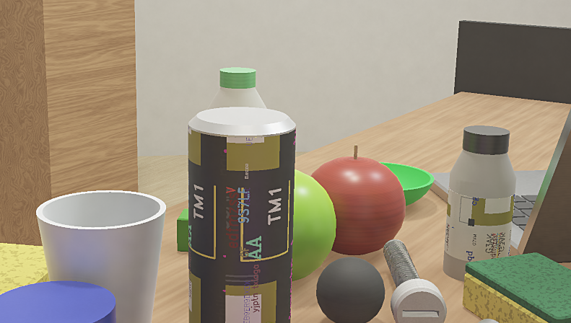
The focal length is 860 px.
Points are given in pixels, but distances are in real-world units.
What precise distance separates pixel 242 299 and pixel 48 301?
0.09 metres

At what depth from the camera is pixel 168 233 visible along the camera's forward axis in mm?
652

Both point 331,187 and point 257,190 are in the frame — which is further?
point 331,187

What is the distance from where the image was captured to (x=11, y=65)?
84.67 inches

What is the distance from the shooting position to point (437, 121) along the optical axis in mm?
1085

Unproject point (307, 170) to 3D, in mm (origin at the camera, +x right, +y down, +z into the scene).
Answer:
(22, 9, 839)

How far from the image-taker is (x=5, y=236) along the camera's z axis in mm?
2297

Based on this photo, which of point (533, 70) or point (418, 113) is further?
point (533, 70)

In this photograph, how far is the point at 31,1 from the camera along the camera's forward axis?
6.793ft

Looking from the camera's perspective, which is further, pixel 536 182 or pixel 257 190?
pixel 536 182

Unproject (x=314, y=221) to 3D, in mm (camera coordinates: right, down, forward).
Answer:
(18, 37, 531)

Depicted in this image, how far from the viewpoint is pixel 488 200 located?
0.55 metres

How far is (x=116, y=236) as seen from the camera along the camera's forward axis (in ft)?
1.41

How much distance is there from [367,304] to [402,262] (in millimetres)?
68

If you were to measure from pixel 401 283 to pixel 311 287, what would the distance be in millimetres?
80

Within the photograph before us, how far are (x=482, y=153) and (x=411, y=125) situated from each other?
0.51 metres

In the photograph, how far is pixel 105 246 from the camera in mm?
429
